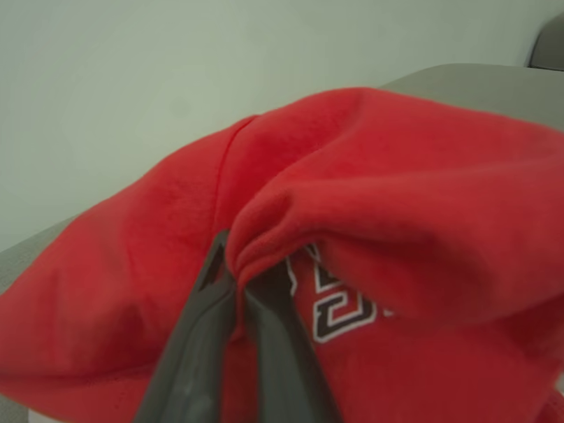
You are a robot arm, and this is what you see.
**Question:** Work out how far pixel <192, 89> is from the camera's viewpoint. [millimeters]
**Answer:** 417 millimeters.

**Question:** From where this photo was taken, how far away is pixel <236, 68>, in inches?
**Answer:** 17.3 inches.

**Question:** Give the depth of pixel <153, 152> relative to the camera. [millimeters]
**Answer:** 418 millimeters.

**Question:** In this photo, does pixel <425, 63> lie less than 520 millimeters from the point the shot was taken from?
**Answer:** No.

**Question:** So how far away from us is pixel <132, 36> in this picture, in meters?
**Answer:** 0.352 meters.

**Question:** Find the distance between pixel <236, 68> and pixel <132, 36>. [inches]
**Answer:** 5.2 inches.

